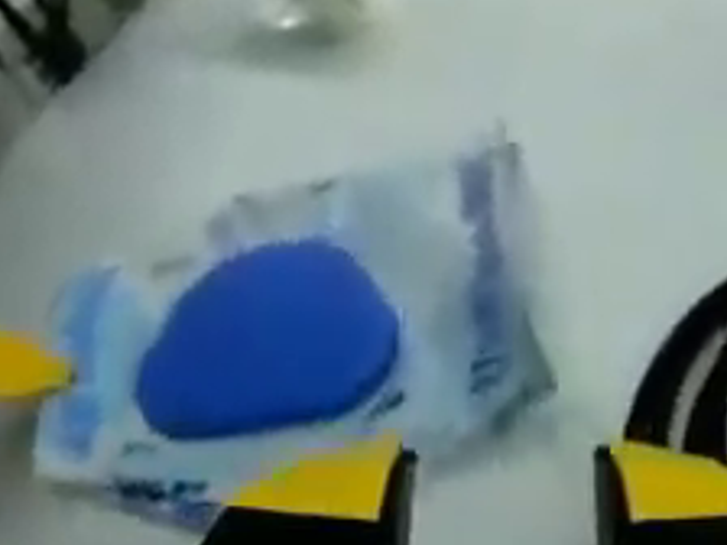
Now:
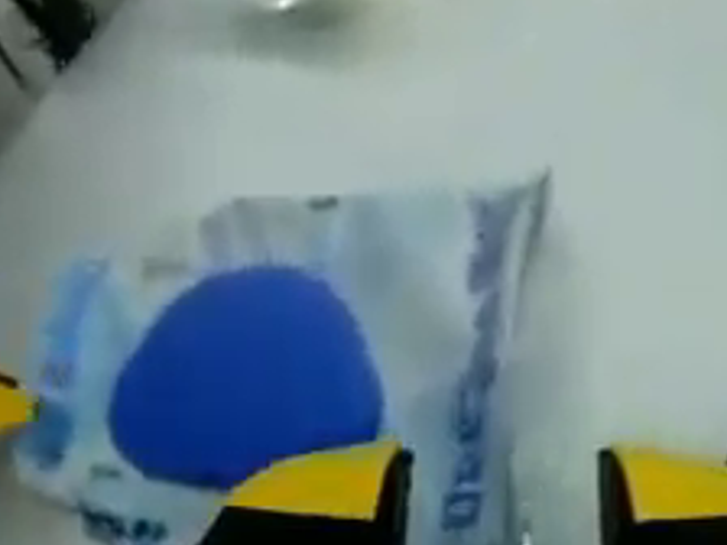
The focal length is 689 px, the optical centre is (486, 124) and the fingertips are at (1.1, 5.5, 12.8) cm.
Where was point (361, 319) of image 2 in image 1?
[374, 273]
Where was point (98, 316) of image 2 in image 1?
[112, 317]
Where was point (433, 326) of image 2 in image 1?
[438, 260]
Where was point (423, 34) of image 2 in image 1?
[412, 50]
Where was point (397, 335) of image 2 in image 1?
[407, 276]
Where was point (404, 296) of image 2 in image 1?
[409, 246]
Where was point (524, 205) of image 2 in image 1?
[499, 163]
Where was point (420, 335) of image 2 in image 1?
[427, 270]
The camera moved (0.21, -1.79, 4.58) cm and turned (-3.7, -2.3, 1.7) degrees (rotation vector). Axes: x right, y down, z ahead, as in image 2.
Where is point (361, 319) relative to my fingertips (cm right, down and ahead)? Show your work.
Same point in image 1: (374, 273)
Lens distortion: small
Without the rotation = (374, 273) rotated by (3.7, 2.3, -1.7) degrees = (407, 229)
Parallax in y = 229 - 319 = -90 px
Pixels from centre = 229 - 124 = 105 px
Depth = (focal length * move down - pixels from centre * move ahead) / parallax = (689 * (-1.79) - 105 * 4.58) / (-90) = (-1233.31 - 480.9) / (-90) = -1714.21 / (-90) = 19.0 cm
Right of the camera ~ -3.6 cm
Down from the camera ~ 5.6 cm
Offset = (right, down, depth) - fingertips = (-3.6, 5.6, 19.0) - (1.1, 5.5, 12.8) = (-4.7, 0.1, 6.2) cm
Between the fingers? no
